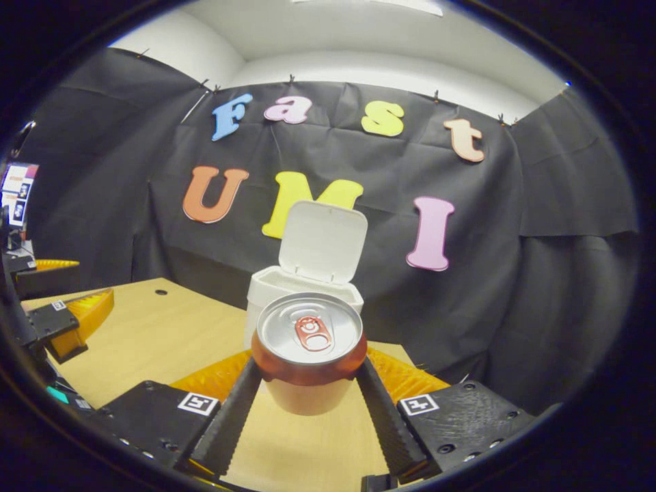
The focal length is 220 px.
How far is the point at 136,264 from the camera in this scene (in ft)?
2.653

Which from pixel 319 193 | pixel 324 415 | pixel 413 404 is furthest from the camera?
pixel 319 193

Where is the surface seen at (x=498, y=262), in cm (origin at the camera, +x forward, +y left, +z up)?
(68.2, -68.8, -6.7)

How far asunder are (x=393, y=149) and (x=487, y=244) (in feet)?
1.881

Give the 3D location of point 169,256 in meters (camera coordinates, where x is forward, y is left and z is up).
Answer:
(0.825, 0.731, -0.050)

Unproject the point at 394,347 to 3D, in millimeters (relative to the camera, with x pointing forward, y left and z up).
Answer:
(732, -262, -435)

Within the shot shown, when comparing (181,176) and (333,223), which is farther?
(181,176)

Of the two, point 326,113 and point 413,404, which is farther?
point 326,113

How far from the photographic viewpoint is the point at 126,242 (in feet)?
2.430

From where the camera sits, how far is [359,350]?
0.346 ft

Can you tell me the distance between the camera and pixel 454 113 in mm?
752

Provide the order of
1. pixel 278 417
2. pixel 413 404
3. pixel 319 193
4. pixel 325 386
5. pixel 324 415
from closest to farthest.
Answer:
pixel 413 404 < pixel 325 386 < pixel 278 417 < pixel 324 415 < pixel 319 193

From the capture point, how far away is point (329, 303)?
11.8cm

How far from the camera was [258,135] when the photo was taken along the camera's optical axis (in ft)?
2.804

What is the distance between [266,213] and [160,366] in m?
0.696

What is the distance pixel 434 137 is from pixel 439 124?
112mm

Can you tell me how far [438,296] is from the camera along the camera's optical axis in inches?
28.61

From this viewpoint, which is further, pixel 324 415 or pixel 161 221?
pixel 161 221

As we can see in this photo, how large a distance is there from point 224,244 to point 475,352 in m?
1.188

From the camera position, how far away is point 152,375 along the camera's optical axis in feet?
0.845

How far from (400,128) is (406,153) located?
15.0 cm

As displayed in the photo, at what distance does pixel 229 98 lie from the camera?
0.876 metres

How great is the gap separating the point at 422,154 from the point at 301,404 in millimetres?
952
